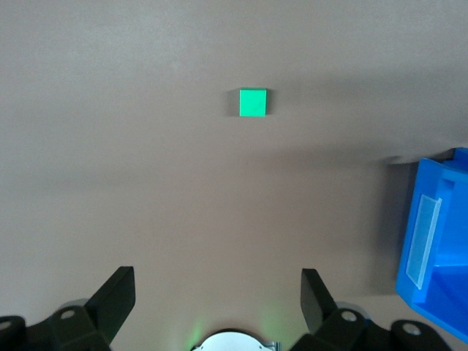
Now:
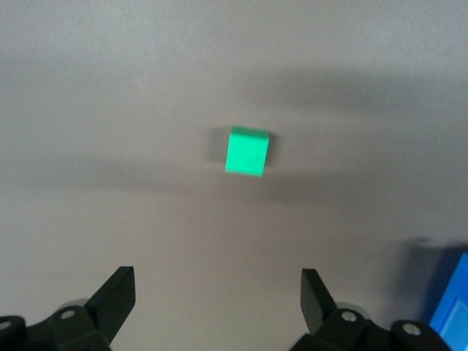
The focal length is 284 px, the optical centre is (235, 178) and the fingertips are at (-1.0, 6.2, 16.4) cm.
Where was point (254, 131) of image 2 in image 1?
[257, 88]
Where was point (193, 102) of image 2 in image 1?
[212, 74]
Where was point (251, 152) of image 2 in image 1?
[255, 100]
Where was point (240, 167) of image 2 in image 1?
[248, 112]
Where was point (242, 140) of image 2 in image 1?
[248, 92]
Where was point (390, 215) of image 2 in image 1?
[365, 141]
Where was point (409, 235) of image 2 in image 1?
[384, 155]
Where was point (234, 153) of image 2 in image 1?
[244, 103]
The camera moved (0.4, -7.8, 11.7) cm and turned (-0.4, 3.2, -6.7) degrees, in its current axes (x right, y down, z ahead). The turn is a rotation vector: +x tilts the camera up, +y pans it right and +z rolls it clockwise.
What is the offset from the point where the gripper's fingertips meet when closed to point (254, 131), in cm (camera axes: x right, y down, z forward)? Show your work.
Match in image 1: (257, 88)
Lens distortion: small
With the camera's turn undone = (257, 88) rotated by (0.4, -3.2, 6.7) degrees = (252, 88)
Parallax in y = 88 - 131 = -43 px
Pixels from centre = 88 - 178 = -90 px
Depth = (focal length * move down - pixels from centre * move ahead) / parallax = (284 * (-7.8) - (-90) * 11.7) / (-43) = (-2215.2 - (-1053)) / (-43) = -1162.2 / (-43) = 27.0 cm
Right of the camera = (x - centre x) * depth / focal length = (254 - 235) * 27.0 / 284 = 1.8 cm
Down from the camera = (y - centre y) * depth / focal length = (131 - 178) * 27.0 / 284 = -4.5 cm
Offset = (right, down, depth) - fingertips = (1.8, -4.5, 27.0) - (-1.0, 6.2, 16.4) = (2.8, -10.7, 10.6) cm
Between the fingers? no
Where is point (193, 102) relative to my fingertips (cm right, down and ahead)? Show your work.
Match in image 1: (212, 74)
Lens distortion: small
With the camera's turn undone = (212, 74) rotated by (0.4, -3.2, 6.7) degrees = (208, 68)
Parallax in y = 68 - 102 = -34 px
Pixels from centre = 68 - 178 = -110 px
Depth = (focal length * move down - pixels from centre * move ahead) / parallax = (284 * (-7.8) - (-110) * 11.7) / (-34) = (-2215.2 - (-1287)) / (-34) = -928.2 / (-34) = 27.3 cm
Right of the camera = (x - centre x) * depth / focal length = (193 - 235) * 27.3 / 284 = -4.0 cm
Down from the camera = (y - centre y) * depth / focal length = (102 - 178) * 27.3 / 284 = -7.3 cm
Offset = (right, down, depth) - fingertips = (-4.0, -7.3, 27.3) - (-1.0, 6.2, 16.4) = (-3.0, -13.5, 10.9) cm
Between the fingers? no
